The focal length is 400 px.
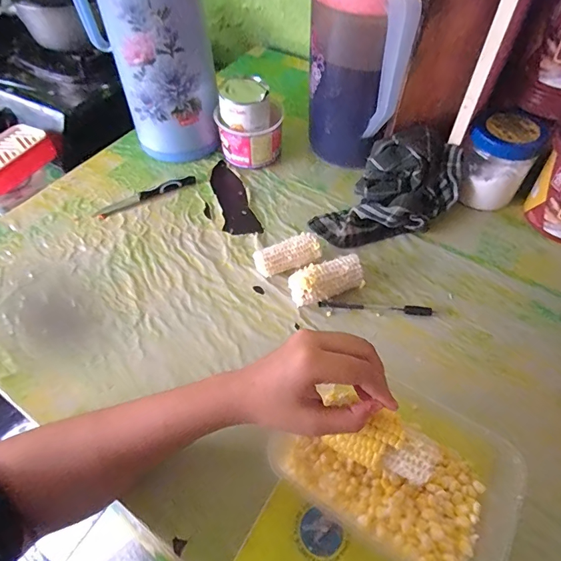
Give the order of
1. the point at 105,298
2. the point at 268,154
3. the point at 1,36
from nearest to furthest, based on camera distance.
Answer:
the point at 105,298 → the point at 268,154 → the point at 1,36

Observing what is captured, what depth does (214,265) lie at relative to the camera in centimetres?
51.0

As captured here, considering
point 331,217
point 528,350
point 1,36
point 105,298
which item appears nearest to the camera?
point 528,350

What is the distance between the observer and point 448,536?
11.49 inches

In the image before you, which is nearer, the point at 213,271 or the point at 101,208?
the point at 213,271

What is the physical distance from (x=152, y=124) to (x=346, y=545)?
579 mm

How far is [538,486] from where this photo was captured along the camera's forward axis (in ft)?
1.15

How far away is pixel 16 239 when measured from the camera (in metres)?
0.55

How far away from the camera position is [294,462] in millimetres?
335

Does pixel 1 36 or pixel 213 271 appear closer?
pixel 213 271

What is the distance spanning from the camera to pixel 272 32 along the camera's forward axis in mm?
873

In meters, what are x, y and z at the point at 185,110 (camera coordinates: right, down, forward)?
(-0.138, -0.247, 0.578)

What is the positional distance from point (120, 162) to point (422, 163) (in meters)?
0.46

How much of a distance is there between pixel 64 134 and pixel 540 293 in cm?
76.6

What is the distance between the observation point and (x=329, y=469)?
0.33 meters

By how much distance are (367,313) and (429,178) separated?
0.21 metres

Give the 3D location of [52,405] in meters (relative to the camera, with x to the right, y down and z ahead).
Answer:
(-0.232, 0.127, 0.405)

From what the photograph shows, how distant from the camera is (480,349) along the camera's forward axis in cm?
42.9

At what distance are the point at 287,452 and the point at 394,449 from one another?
91 millimetres

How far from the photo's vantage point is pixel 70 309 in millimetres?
480

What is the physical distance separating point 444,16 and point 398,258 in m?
0.28

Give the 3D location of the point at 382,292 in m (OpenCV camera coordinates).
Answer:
(0.123, 0.014, 0.477)

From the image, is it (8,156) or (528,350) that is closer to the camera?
(528,350)
